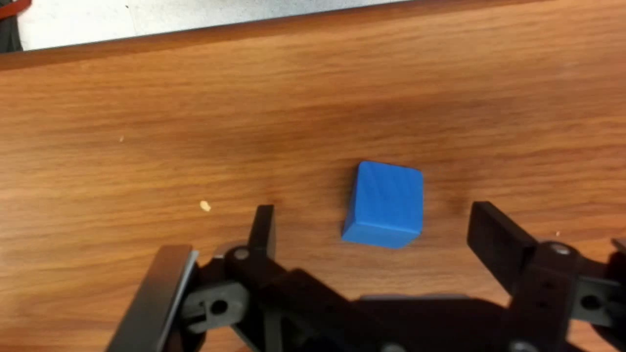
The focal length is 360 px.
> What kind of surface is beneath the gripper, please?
It is a brown surface with a wood-grain pattern.
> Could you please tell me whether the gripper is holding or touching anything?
No, the gripper's jaws are open and aren't holding anything.
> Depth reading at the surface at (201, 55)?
about 0.155 m
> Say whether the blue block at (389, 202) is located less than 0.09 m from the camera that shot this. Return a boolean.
false
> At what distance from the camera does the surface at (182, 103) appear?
about 0.160 m
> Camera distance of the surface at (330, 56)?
about 0.153 m
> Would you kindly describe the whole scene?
A blue block sits on a brown wood-grain surface, between the open black jaws of a gripper. There are a few small pale specks on the surface. Beyond its far edge, a light grey area is visible, with a bit of something red and black in the corner.
